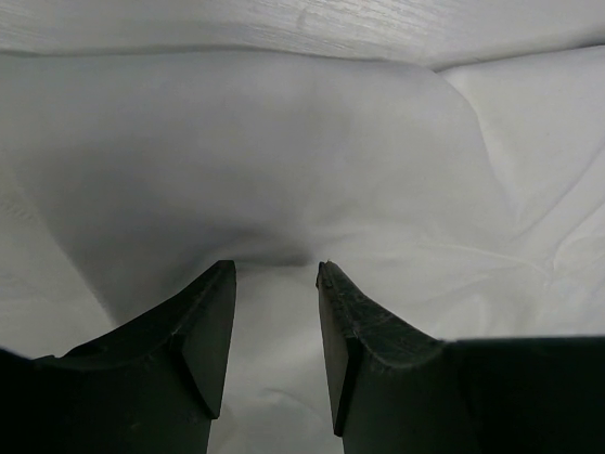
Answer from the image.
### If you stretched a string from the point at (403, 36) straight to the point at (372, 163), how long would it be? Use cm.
The distance is about 4.4 cm.

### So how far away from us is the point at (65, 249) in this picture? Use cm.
Estimated at 13.4 cm.

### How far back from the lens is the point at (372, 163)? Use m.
Looks like 0.155 m.

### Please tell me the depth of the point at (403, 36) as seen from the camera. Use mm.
141 mm, roughly.

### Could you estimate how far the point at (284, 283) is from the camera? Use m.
0.173 m or so.

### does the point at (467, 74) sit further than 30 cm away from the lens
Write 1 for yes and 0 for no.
0

